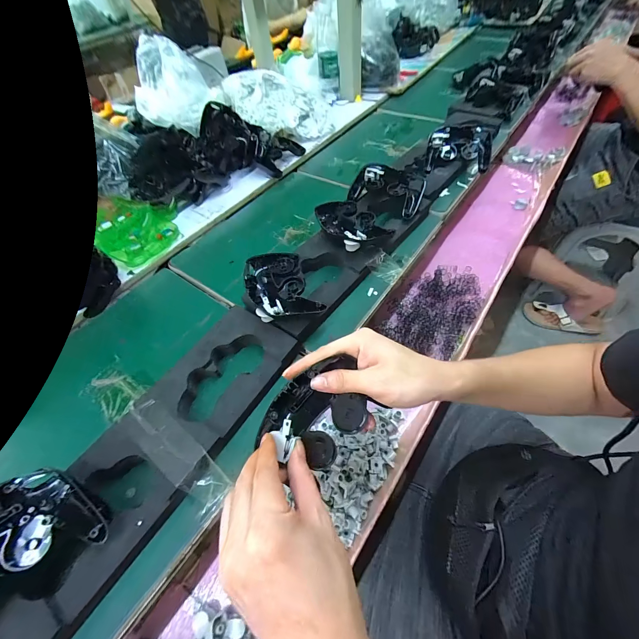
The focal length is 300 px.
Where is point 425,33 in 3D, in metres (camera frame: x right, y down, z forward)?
(0.439, -1.184, 1.222)

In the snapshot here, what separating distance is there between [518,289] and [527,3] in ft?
5.328

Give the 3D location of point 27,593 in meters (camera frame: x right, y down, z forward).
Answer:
(-0.277, 0.260, 0.280)

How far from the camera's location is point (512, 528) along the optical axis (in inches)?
13.34

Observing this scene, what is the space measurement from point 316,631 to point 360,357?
188 millimetres

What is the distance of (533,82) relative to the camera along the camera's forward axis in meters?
0.891

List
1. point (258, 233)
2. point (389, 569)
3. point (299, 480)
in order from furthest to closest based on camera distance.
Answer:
point (258, 233)
point (389, 569)
point (299, 480)

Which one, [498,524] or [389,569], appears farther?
[389,569]

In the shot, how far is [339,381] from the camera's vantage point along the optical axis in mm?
282

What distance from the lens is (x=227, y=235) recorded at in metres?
0.626

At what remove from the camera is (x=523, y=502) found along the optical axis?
1.179ft

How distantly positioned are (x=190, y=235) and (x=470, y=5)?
1.816 metres

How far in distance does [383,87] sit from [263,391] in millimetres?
1102

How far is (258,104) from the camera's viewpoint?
2.571 feet

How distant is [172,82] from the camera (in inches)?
27.76

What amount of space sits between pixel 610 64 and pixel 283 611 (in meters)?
1.329

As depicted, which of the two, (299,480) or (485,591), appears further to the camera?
(485,591)

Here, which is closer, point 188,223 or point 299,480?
point 299,480

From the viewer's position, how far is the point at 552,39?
3.246ft

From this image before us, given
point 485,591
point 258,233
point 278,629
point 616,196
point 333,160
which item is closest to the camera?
point 278,629

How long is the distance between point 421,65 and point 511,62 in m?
0.302

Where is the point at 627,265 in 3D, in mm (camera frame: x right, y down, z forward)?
(1501, -266, 1442)

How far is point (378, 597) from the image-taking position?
39.7 centimetres
